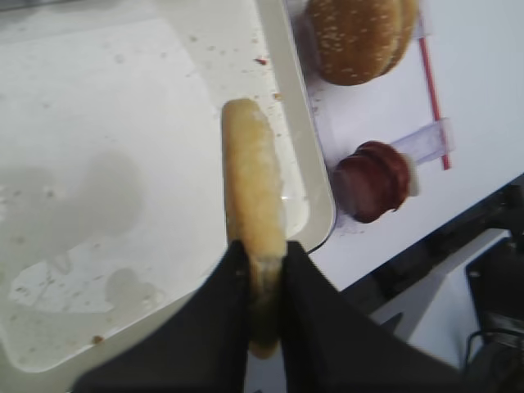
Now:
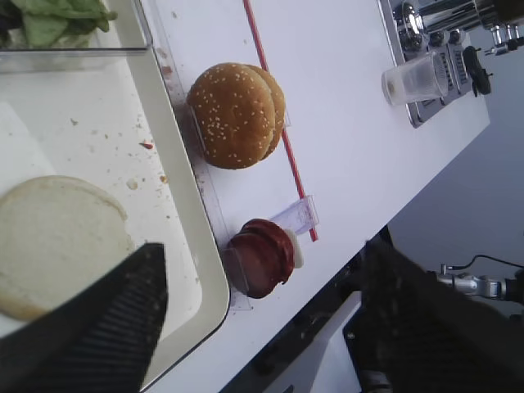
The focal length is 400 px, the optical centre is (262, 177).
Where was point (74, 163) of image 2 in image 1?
[192, 78]
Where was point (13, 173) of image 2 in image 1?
[140, 86]
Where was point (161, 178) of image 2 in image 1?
[274, 95]
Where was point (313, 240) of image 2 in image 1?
[445, 168]
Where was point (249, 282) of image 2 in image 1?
[356, 206]
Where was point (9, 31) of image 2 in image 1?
out of view
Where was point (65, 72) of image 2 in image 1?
out of view
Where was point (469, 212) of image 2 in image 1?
out of view
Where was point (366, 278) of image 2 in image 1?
on the gripper
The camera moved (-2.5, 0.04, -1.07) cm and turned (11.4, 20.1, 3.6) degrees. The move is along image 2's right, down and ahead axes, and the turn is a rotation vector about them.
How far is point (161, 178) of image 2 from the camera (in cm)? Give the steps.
Same point in image 1: (274, 95)
Lens distortion: small
With the camera's turn undone = (274, 95) rotated by (-11.4, -20.1, -3.6) degrees = (127, 178)
Disparity in x = 127 - 161 = -34 px
Pixels from centre = 127 - 262 = -135 px
Depth = (focal length × move right - pixels from centre × move ahead) / disparity = (400 × (-2.5) - (-135) × (-1.07)) / (-34) = (-1000 - 144.45) / (-34) = -1144.45 / (-34) = 33.7 cm
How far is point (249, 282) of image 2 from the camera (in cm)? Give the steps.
Same point in image 1: (356, 206)
Lens distortion: small
With the camera's turn undone = (356, 206) rotated by (-11.4, -20.1, -3.6) degrees = (218, 286)
Disparity in x = 218 - 249 = -31 px
Pixels from centre = 218 - 262 = -44 px
Depth = (focal length × move right - pixels from centre × move ahead) / disparity = (400 × (-2.5) - (-44) × (-1.07)) / (-31) = (-1000 - 47.08) / (-31) = -1047.08 / (-31) = 33.8 cm
